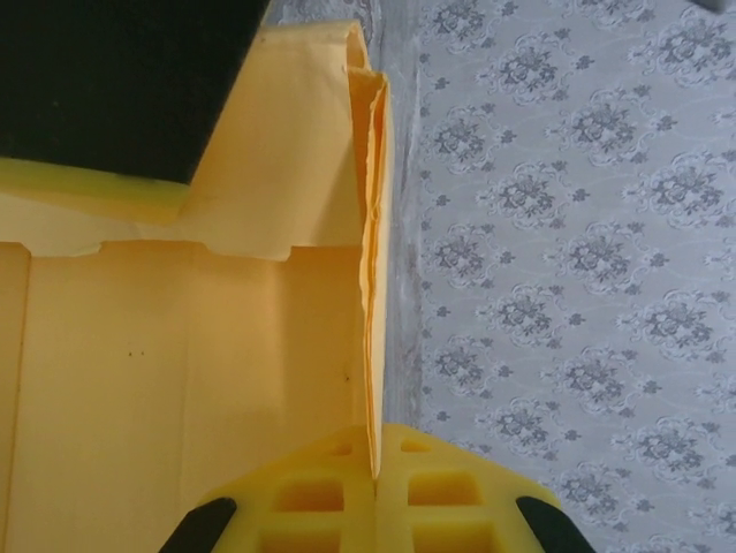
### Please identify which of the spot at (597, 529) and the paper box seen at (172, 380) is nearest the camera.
The paper box seen at (172, 380) is nearer the lens.

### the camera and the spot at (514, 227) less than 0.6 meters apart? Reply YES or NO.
YES

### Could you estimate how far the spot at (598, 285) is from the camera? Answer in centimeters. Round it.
41 centimeters.

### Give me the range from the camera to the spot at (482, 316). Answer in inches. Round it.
18 inches or so.

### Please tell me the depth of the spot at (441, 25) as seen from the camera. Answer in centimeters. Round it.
44 centimeters or so.

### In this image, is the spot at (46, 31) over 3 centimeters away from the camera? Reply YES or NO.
YES

